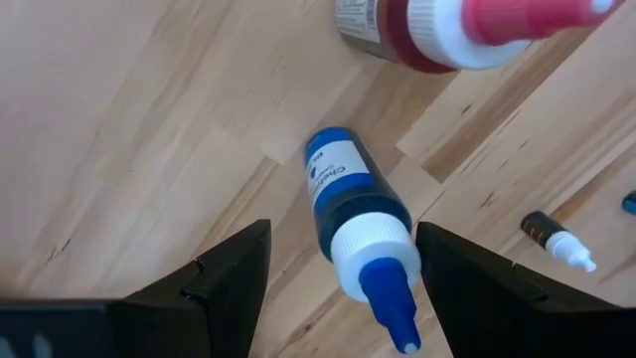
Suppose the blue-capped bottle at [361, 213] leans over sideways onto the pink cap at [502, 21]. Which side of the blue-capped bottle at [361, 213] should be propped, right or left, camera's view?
right

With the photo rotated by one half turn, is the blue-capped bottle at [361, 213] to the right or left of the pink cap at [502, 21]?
right

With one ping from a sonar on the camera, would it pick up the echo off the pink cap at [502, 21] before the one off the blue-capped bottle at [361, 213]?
yes

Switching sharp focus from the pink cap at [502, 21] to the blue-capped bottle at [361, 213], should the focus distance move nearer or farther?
farther

